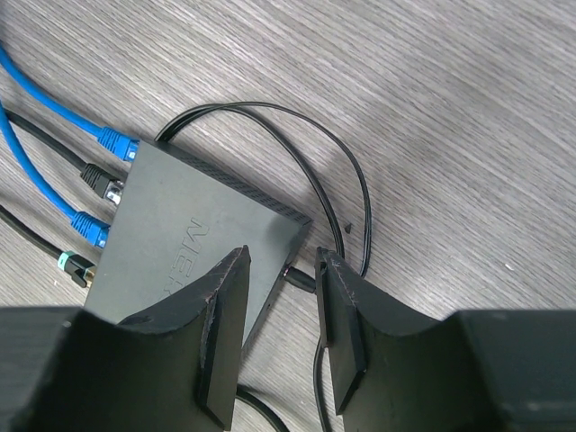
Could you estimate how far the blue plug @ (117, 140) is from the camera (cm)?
19.8
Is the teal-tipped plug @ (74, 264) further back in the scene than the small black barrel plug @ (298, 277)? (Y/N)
Y
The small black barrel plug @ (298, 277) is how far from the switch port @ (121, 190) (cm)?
11.4
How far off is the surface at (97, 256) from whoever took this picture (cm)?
23.7
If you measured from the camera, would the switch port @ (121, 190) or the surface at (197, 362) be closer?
surface at (197, 362)
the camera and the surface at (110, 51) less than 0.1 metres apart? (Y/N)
N
